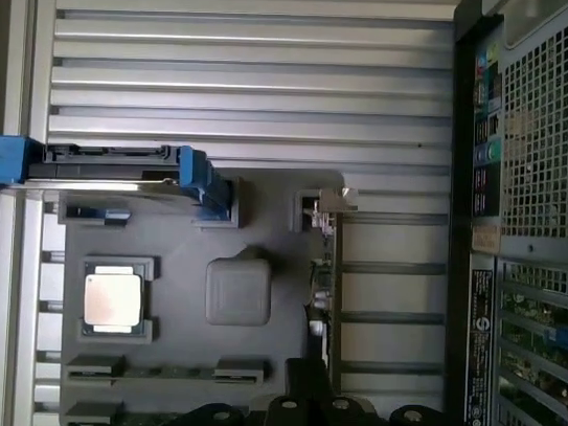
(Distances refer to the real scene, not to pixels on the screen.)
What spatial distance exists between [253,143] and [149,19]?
135 mm

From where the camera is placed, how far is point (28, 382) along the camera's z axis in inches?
12.49

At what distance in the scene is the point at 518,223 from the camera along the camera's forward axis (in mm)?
254

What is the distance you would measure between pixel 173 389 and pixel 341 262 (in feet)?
0.523

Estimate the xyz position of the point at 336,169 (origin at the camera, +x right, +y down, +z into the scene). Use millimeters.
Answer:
(41, -35, 330)

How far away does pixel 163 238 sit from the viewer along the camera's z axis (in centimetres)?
31.6

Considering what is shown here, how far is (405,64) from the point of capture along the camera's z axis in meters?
0.334

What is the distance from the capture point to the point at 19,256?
32.7 centimetres

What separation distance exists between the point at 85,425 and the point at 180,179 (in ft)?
0.739

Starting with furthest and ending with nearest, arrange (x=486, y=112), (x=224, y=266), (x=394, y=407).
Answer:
(x=394, y=407) → (x=486, y=112) → (x=224, y=266)

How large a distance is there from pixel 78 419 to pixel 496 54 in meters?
0.387

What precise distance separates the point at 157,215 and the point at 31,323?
0.134m

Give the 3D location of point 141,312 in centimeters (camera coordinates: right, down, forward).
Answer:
(-10.5, 7.3, 30.0)

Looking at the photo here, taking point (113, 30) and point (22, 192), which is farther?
point (113, 30)

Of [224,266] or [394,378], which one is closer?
[224,266]

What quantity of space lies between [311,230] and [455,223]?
0.110 metres

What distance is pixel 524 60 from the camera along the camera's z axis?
0.842ft

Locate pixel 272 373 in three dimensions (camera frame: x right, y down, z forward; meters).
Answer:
(-0.009, 0.123, 0.315)

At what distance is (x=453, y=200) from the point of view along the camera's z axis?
318 mm

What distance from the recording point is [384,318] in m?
0.326

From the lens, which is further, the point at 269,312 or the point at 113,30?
the point at 113,30

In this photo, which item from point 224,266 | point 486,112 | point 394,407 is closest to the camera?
point 224,266

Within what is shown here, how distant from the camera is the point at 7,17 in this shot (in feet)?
3.874
